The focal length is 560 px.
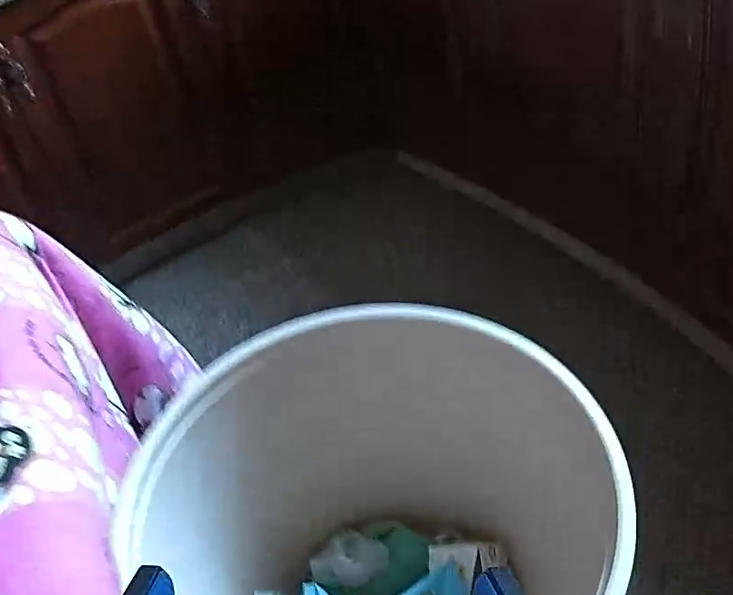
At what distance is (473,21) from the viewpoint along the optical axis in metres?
0.998

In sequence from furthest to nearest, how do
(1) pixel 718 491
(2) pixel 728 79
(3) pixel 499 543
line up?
1. (1) pixel 718 491
2. (2) pixel 728 79
3. (3) pixel 499 543

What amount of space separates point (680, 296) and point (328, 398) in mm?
771

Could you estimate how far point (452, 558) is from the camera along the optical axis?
0.377 meters

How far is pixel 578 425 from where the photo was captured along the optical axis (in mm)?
284

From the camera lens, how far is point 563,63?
2.870 feet

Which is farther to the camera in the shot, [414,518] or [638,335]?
[638,335]

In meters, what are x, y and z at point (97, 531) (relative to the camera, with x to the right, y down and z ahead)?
(-0.106, 0.088, 0.186)

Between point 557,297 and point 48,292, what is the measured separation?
910 mm

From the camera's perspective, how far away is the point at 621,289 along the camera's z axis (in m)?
1.018

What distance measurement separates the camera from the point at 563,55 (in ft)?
2.845

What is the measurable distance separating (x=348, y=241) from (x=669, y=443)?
78.7 cm

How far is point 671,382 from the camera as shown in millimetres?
844

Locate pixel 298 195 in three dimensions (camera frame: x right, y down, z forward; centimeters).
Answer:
(-17.3, -27.2, 145.6)

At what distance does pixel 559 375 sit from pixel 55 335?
0.286 metres

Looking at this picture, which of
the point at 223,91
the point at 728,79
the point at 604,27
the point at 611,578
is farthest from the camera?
the point at 223,91

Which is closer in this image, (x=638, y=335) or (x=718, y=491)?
(x=718, y=491)

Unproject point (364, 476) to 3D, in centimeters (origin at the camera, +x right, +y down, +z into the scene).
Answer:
(-0.1, 14.0, 42.4)

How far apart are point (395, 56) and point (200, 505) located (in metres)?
1.185

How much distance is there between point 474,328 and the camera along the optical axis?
33.2 centimetres

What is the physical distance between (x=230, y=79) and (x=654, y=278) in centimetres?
97.7

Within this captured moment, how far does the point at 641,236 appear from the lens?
0.912 m

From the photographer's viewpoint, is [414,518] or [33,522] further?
[414,518]
